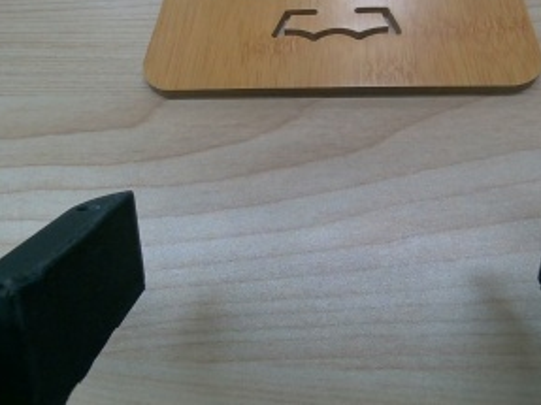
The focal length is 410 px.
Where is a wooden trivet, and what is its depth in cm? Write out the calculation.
Pixel: (342, 17)
Edges: (157, 22), (530, 22)
Span in the image = 530 − 157 = 373 px
Physical span ≈ 13.9 cm
Distance = focal length × physical span / span in the image = 410 × 13.9 / 373 = 15.3 cm
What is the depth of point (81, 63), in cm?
15.5
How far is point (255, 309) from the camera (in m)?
0.11
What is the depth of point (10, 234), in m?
0.12
